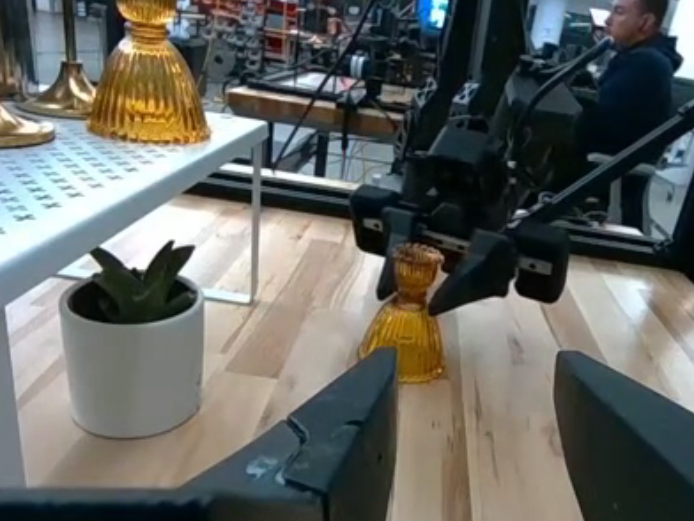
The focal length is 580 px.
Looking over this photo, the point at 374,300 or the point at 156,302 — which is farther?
the point at 374,300

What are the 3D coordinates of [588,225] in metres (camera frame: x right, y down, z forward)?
(0.359, -0.052, 0.814)

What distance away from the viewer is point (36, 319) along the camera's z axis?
1.535ft

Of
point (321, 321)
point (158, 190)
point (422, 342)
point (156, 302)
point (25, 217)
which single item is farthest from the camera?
point (321, 321)

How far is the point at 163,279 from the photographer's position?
0.36m

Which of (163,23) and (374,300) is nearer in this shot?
(163,23)

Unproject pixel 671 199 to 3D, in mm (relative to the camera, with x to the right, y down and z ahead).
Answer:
(475, -91, 784)

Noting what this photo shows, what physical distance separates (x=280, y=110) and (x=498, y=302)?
3.440 ft

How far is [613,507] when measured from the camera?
7.5 cm

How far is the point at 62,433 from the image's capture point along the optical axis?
349 mm

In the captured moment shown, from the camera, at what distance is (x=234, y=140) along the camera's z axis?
0.40 m

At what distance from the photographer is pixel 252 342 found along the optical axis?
0.46m

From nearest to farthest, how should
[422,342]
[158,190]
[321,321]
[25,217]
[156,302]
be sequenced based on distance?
[25,217] < [158,190] < [156,302] < [422,342] < [321,321]

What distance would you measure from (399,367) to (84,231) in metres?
0.25

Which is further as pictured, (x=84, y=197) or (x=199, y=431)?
(x=199, y=431)

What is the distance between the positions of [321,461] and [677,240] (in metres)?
0.84

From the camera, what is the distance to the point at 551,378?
0.46 metres

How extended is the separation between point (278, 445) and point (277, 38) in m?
2.96

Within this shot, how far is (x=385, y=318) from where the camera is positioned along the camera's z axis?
438 millimetres

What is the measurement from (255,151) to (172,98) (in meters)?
0.11

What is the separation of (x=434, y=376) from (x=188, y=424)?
0.18 meters

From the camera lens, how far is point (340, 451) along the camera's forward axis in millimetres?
67

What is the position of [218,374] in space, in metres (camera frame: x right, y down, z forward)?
(-0.088, 0.080, 0.414)
